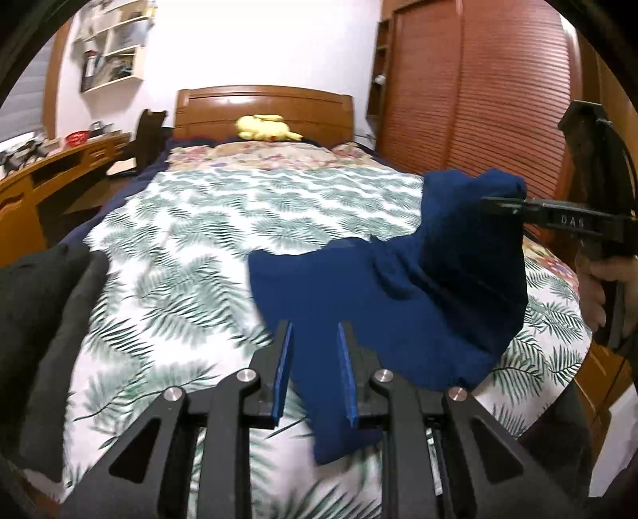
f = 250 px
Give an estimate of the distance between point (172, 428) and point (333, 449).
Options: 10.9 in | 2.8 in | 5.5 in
5.5 in
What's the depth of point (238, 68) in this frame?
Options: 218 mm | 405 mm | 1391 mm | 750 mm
1391 mm
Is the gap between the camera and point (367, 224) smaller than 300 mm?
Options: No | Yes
No
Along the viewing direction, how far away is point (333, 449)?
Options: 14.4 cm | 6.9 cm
14.4 cm
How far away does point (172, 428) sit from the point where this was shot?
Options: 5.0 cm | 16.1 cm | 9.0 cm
5.0 cm
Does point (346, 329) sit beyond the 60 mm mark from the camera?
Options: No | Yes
Yes
